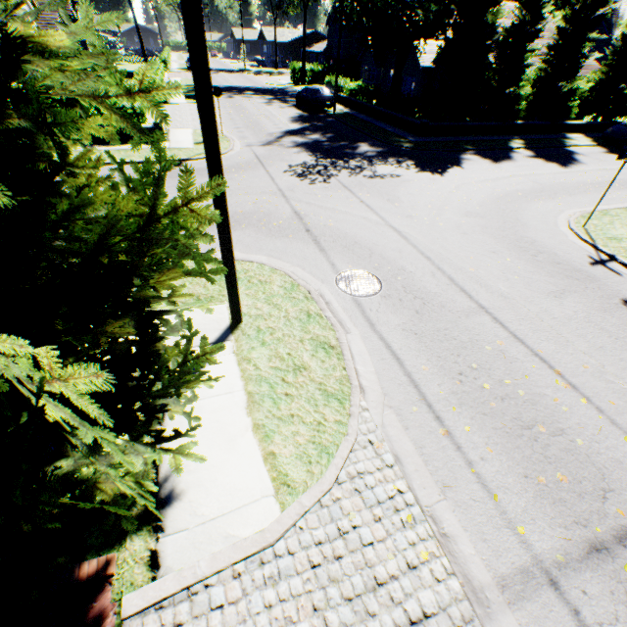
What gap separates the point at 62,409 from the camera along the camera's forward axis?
1394mm

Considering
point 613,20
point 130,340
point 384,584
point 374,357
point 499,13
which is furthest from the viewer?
point 613,20

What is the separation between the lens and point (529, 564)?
352 cm

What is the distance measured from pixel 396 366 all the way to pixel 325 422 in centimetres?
177

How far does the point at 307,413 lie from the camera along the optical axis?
4.74 m

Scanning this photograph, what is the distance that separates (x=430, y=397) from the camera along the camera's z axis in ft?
17.0

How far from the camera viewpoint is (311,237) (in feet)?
30.3

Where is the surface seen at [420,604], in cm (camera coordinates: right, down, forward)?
(110, 298, 321)

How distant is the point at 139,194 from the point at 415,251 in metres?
8.17

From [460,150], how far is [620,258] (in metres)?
12.4

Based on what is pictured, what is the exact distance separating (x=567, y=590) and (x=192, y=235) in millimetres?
5367

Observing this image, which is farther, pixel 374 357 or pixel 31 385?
pixel 374 357

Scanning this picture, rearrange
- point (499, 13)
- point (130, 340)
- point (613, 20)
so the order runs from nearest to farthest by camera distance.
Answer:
point (130, 340), point (499, 13), point (613, 20)

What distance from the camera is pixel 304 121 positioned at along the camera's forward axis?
2303 cm

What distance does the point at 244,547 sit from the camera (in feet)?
11.3

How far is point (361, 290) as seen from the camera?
738 centimetres

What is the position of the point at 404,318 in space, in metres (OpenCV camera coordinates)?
(1.94, 0.12, 6.70)

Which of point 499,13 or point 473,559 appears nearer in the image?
point 473,559

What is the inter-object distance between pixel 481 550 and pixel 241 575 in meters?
2.71

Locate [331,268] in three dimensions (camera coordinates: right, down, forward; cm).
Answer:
(46, -114, 800)

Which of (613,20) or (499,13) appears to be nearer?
(499,13)

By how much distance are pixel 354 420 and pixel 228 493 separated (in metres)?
1.94

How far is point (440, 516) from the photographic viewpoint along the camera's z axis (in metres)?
3.84
